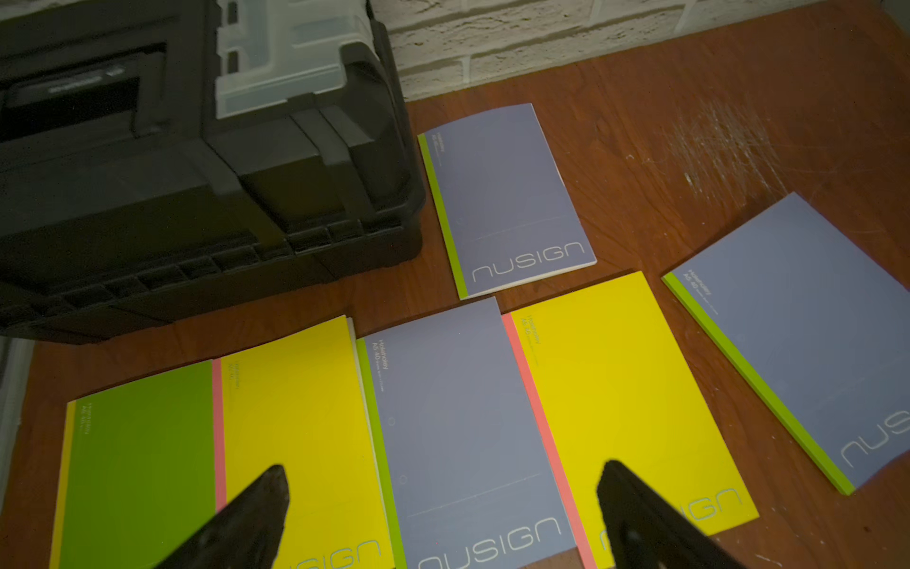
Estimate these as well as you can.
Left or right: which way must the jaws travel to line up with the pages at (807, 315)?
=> Right.
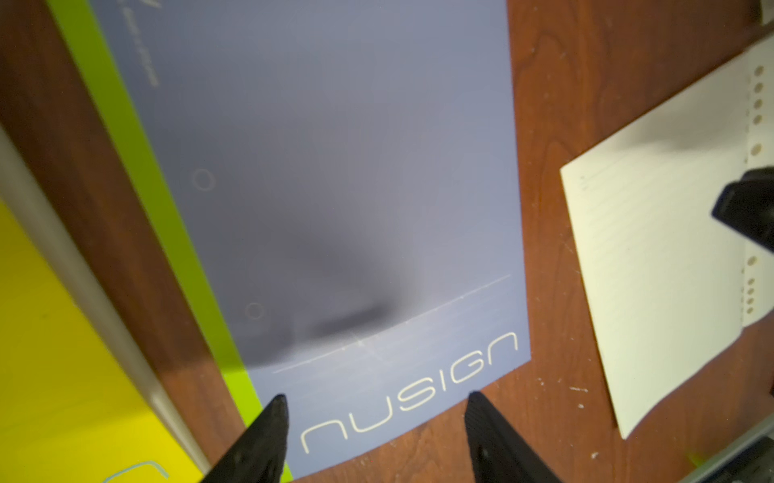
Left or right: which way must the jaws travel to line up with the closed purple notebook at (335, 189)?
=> Left.
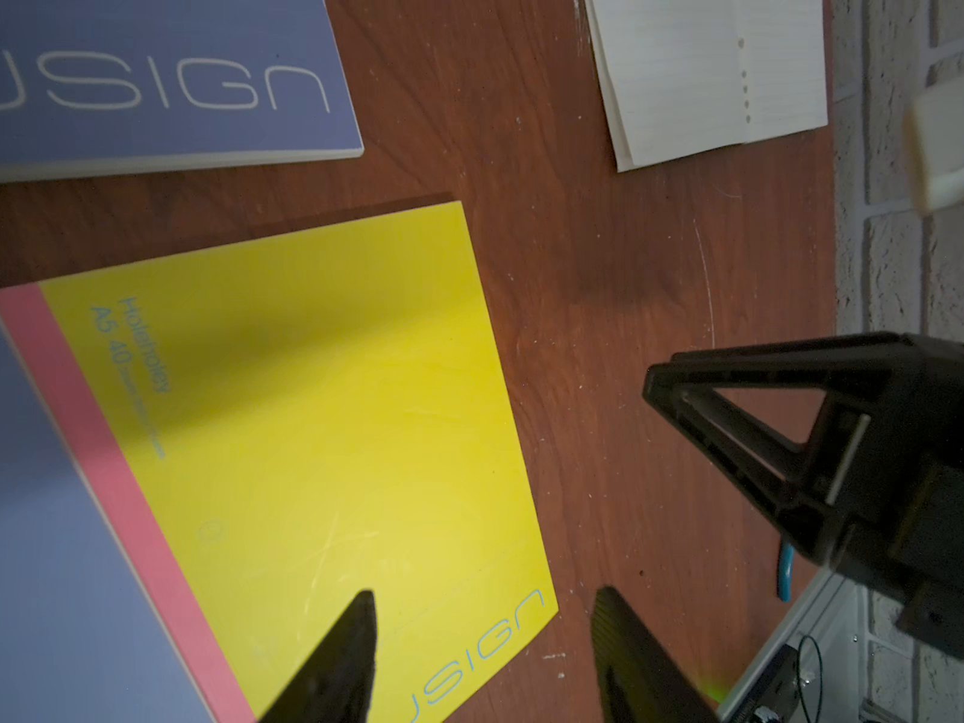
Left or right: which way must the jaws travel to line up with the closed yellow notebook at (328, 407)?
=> Left.
